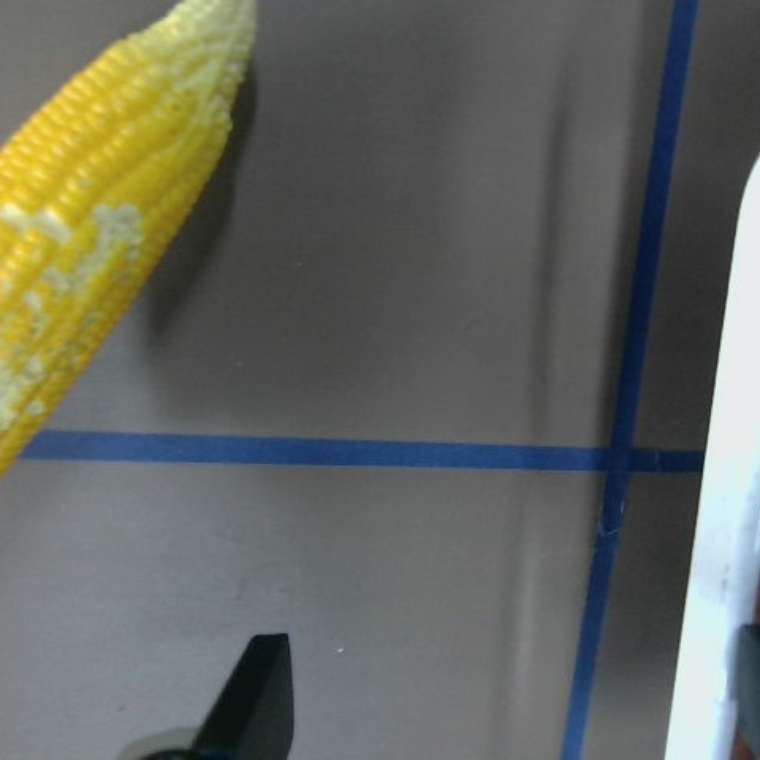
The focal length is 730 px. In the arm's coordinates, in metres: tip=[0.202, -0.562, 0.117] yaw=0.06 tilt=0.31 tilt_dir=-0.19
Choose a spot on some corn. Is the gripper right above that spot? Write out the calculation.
Corn: at (59, 230)
Going straight down, the gripper lands at: (387, 476)
Offset right in the picture ≈ -0.095 m
Offset up in the picture ≈ 0.092 m
Picture right, in the arm's axes = (cos(yaw), sin(yaw)) = (cos(0.06), sin(0.06)) = (0.998, 0.060)
Picture up, in the arm's axes = (-sin(yaw), cos(yaw)) = (-0.060, 0.998)
Move = offset right · picture right + offset up · picture up = -0.095 · (0.998, 0.060) + 0.092 · (-0.060, 0.998) = (-0.100, 0.086) m
New position = tip + move = (0.202, -0.562) + (-0.100, 0.086) = (0.102, -0.476) m
Distance to move = √((-0.100)² + 0.086²) = 0.132 m
Lined up (within 0.02 m)? 0.132 ≥ 0.02, so no
